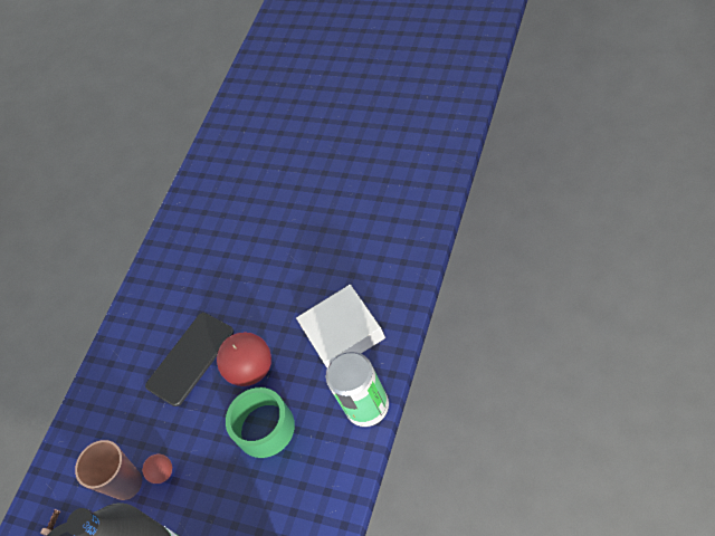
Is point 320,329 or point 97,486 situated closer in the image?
point 97,486

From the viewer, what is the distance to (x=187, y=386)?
1373 mm

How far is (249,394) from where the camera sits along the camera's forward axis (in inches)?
51.00

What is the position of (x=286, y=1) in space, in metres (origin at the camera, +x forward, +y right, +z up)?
(1.823, -0.149, 0.559)

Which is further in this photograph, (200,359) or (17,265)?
(17,265)

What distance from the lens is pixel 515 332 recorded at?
6.596ft

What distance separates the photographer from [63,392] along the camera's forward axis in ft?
7.255

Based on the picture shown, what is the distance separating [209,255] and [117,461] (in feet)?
1.272

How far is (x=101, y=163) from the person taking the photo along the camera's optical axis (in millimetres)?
2615

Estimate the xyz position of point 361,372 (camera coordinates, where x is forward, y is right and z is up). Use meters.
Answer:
(1.188, 0.005, -0.143)

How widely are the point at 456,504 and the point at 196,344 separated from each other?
735 millimetres

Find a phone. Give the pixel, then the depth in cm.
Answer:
[189,360], 139.8 cm

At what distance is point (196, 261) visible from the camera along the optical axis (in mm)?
1512

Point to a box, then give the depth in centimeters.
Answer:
(341, 325), 133.6 centimeters

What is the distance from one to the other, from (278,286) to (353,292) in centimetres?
14.9

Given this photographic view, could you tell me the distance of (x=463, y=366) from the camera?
1995 millimetres

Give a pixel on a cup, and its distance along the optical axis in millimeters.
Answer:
(103, 467), 1297 millimeters

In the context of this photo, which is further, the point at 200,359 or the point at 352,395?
the point at 200,359

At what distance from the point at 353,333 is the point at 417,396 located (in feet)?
2.302

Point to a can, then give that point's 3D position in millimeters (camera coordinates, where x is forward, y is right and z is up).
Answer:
(358, 389), at (1176, 1, -164)

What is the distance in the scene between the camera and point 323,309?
53.46 inches
